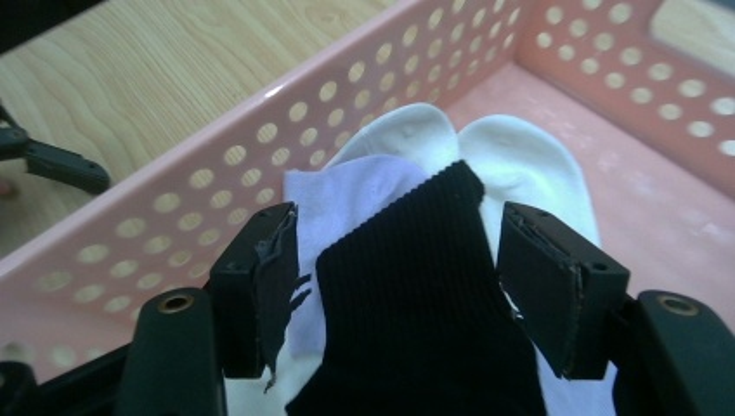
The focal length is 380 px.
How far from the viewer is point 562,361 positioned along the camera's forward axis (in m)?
0.075

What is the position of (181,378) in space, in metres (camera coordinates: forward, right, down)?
(0.051, -0.025, 0.023)

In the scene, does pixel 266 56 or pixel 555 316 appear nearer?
pixel 555 316

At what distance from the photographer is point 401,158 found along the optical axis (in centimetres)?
19.5

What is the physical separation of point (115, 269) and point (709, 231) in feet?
0.852

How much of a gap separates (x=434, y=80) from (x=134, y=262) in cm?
16.1

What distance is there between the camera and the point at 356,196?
0.585 feet

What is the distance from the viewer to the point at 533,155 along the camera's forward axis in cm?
19.0

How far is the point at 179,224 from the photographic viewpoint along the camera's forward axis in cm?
14.8

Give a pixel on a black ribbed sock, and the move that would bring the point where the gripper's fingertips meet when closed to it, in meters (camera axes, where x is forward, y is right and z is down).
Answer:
(416, 260), offset (0.042, 0.012, 0.015)

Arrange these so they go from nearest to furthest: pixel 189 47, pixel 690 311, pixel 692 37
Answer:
pixel 690 311 → pixel 692 37 → pixel 189 47

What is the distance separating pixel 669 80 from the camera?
0.176 metres

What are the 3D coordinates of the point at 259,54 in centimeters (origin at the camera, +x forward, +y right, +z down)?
(26.8, -7.7, -10.9)

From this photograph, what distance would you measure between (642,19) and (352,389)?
0.204 meters

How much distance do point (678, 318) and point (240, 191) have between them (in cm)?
14.4

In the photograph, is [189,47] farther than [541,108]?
Yes

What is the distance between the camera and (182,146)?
5.15 inches

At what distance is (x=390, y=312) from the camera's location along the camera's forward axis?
148 millimetres
